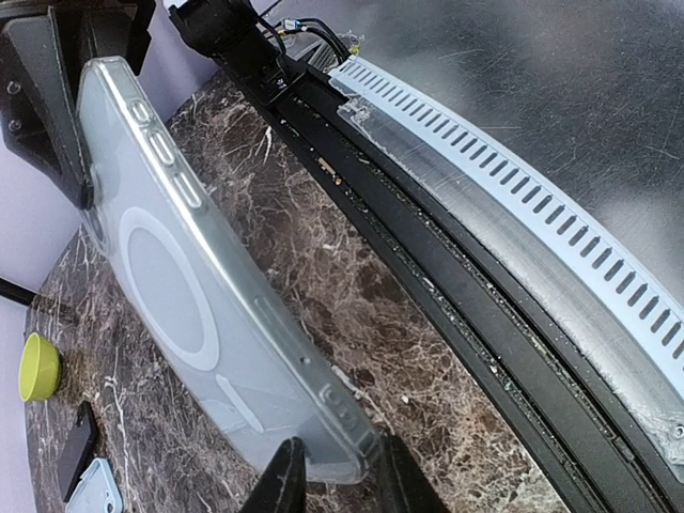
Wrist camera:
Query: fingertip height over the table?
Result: I'd estimate 5.1 inches.
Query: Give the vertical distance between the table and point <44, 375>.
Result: It's 1.5 inches up.
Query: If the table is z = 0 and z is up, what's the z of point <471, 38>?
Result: Its height is 0.0 inches.
